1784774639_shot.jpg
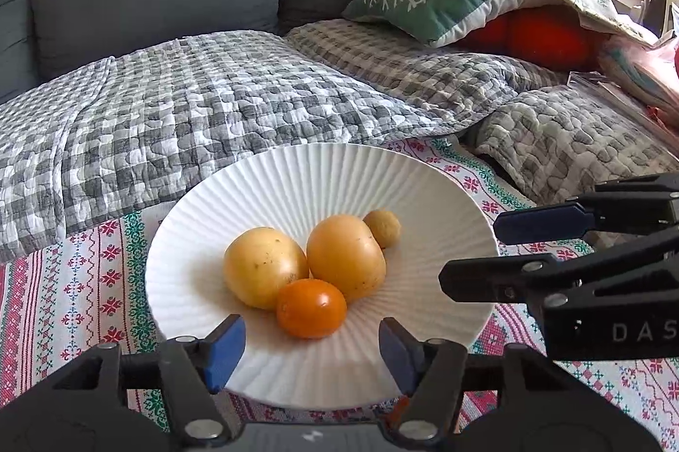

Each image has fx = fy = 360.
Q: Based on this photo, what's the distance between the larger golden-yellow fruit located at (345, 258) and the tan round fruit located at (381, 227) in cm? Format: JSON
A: {"value_cm": 4.4}
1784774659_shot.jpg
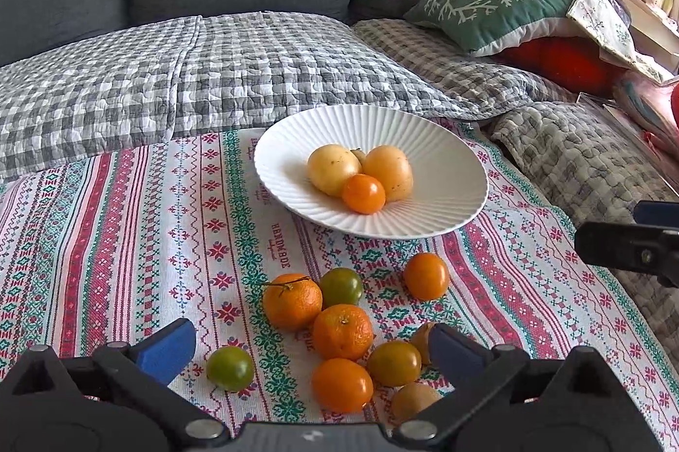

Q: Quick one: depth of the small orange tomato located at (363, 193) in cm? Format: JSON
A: {"value_cm": 28.1}
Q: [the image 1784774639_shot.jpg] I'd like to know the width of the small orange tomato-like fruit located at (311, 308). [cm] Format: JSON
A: {"value_cm": 3.7}
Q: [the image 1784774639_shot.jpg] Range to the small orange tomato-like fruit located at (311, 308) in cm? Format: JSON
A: {"value_cm": 17.6}
